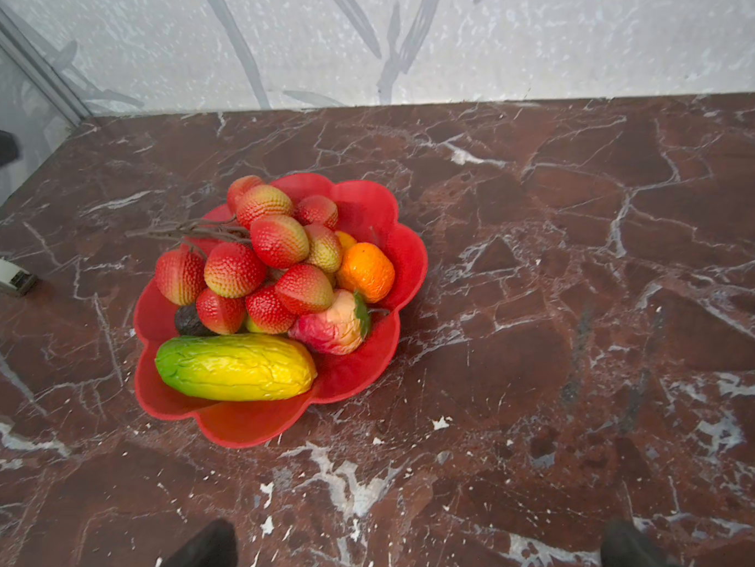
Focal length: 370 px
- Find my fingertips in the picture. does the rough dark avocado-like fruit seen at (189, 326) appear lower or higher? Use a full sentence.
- In the picture, the rough dark avocado-like fruit seen at (189, 326) appears higher than the fingertips.
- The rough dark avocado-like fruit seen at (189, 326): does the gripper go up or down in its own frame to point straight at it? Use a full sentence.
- To aim directly at the rough dark avocado-like fruit seen at (189, 326), the end effector must shift, in its own frame, down.
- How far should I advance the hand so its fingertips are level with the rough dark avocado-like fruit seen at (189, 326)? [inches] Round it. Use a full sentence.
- Projected onto the approach axis, the distance from the fingertips to the rough dark avocado-like fruit seen at (189, 326) comes to 9 inches.
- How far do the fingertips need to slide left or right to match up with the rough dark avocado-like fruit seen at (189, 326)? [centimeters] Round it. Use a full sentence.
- The left-right offset of the rough dark avocado-like fruit seen at (189, 326) with respect to the end effector is 18 centimeters left.
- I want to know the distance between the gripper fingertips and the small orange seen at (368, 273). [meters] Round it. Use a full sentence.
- The Euclidean distance from the gripper fingertips to the small orange seen at (368, 273) is 0.23 meters.
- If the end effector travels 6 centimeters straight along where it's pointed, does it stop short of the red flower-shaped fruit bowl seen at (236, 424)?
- Yes.
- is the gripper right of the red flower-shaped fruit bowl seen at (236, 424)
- Yes.
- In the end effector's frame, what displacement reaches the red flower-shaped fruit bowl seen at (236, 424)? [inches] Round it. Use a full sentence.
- The TCP reaches the red flower-shaped fruit bowl seen at (236, 424) after a tool-frame translation of 5 inches left, 4 inches down and 6 inches forward.
